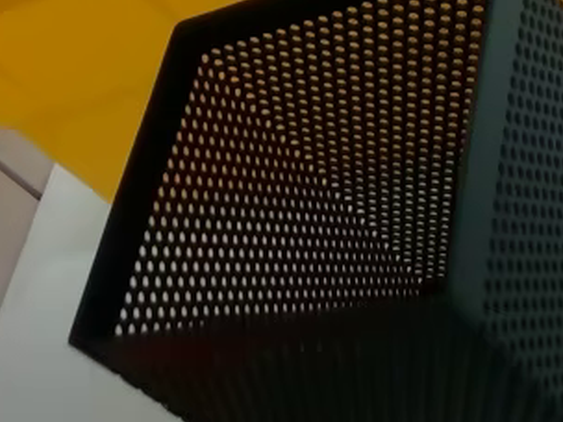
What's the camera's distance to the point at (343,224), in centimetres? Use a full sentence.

The point at (343,224) has a depth from the camera of 25.5 cm.

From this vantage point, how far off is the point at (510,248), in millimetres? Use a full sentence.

The point at (510,248) lies at roughly 161 mm from the camera.

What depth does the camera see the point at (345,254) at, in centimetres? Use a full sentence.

Measured from the camera, the point at (345,254) is 25.4 cm away.

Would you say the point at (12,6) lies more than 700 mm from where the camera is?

no

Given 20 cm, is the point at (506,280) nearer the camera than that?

yes

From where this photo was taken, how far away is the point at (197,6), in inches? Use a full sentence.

The depth of the point at (197,6) is 10.9 in.

